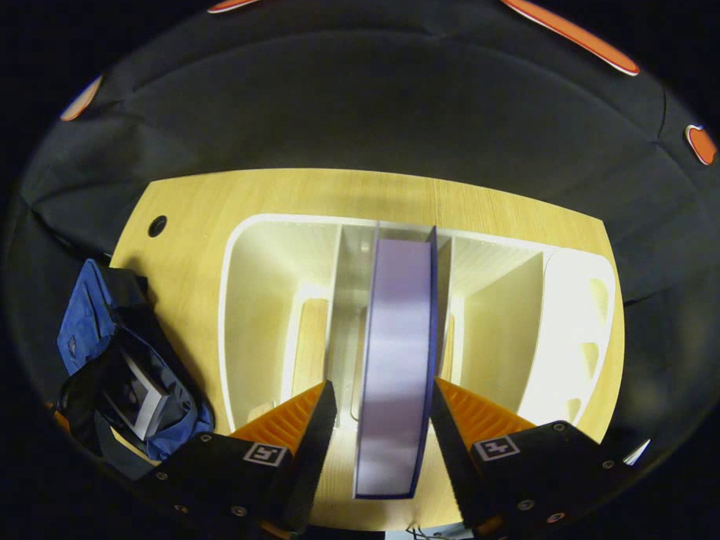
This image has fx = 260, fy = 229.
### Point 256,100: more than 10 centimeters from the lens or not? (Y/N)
Y

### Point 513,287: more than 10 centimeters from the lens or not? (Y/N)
Y

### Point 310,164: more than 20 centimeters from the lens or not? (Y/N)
Y

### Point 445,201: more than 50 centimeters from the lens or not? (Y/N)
N

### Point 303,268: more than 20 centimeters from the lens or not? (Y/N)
Y

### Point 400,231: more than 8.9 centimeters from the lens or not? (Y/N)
Y

